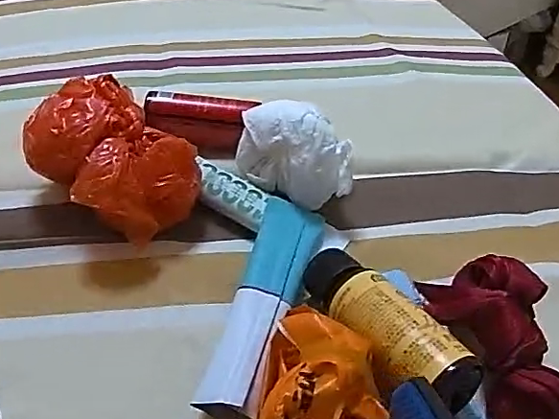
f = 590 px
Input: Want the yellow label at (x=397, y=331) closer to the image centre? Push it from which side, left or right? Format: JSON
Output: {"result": "right"}
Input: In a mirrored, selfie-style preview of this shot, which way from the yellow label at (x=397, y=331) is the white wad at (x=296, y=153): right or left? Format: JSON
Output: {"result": "right"}
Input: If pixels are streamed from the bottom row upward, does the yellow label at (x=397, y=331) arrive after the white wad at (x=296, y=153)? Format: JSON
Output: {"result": "no"}
